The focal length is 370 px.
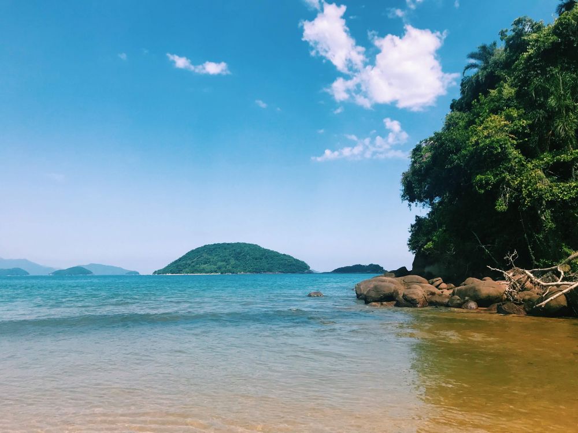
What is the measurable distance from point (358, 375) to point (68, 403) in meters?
5.33

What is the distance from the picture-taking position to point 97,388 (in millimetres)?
6984

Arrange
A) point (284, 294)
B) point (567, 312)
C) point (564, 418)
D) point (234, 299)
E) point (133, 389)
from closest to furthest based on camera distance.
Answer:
point (564, 418) → point (133, 389) → point (567, 312) → point (234, 299) → point (284, 294)

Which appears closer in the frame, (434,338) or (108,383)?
(108,383)

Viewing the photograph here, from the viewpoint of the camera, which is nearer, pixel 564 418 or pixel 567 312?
pixel 564 418

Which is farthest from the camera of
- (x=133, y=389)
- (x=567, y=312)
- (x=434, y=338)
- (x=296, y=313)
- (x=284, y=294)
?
(x=284, y=294)

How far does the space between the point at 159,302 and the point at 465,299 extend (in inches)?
816

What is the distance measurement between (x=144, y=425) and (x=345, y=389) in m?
3.43

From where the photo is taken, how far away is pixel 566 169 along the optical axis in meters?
19.4

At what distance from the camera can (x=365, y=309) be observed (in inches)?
843

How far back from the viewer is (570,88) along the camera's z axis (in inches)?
733

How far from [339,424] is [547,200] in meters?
17.4

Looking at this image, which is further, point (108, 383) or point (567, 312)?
point (567, 312)

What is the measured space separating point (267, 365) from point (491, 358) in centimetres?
537

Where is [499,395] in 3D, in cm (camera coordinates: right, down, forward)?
(358, 304, 633)

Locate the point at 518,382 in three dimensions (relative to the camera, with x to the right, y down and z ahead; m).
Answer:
(4.33, 3.14, 7.02)

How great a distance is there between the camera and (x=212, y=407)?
600 centimetres

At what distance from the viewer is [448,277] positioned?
2958 centimetres

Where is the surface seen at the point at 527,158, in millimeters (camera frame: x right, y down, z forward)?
(13157, -3206, 20531)

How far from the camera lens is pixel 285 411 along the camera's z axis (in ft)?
19.0

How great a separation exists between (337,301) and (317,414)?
23062mm

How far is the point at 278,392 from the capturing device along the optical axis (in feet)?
22.0

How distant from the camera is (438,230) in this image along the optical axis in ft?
91.1
